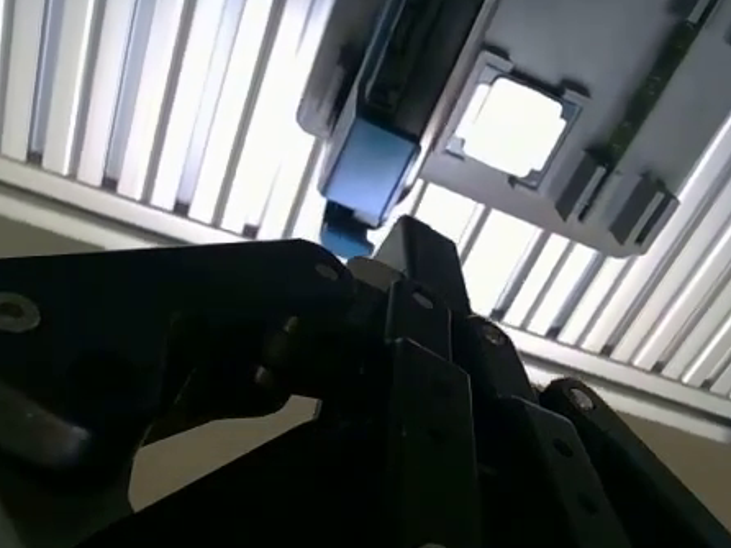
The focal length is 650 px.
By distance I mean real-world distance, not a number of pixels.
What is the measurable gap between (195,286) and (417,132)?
0.11 meters

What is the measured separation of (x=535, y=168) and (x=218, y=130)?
16.6 centimetres

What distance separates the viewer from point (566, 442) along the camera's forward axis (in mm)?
93

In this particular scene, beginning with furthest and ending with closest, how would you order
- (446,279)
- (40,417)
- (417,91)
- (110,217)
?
(110,217)
(417,91)
(446,279)
(40,417)

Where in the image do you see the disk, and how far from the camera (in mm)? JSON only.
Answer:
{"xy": [418, 22], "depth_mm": 172}

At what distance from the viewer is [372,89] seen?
182mm

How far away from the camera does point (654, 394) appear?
43.4 cm

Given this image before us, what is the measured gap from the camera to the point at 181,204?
367mm

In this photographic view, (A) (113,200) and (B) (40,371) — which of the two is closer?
(B) (40,371)

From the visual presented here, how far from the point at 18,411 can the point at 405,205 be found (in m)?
0.31

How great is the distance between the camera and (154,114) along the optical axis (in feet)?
1.12

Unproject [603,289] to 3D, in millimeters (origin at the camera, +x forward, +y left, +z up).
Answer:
(388, -145, -10)

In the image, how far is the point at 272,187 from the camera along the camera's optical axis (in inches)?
14.14

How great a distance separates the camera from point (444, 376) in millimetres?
94

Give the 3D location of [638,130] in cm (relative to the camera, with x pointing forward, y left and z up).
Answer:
(30.7, -13.2, 6.9)

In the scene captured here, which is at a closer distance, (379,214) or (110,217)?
(379,214)

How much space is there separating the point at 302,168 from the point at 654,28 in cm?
19.0

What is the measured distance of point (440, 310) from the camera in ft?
0.39
